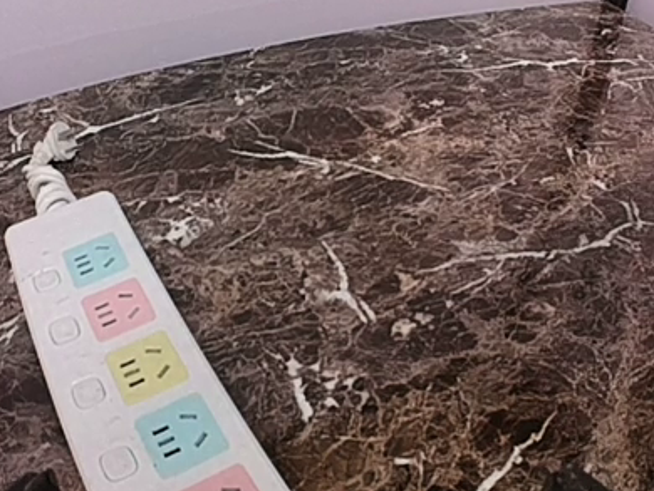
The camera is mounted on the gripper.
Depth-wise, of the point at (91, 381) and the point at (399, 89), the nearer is the point at (91, 381).
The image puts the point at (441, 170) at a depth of 43.3 cm.
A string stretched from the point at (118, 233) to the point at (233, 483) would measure 17.2 cm.
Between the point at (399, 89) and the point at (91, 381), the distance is 38.1 cm.
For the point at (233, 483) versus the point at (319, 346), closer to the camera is the point at (233, 483).
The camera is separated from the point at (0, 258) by 35.1 cm.
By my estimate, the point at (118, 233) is 33.0 cm from the camera.
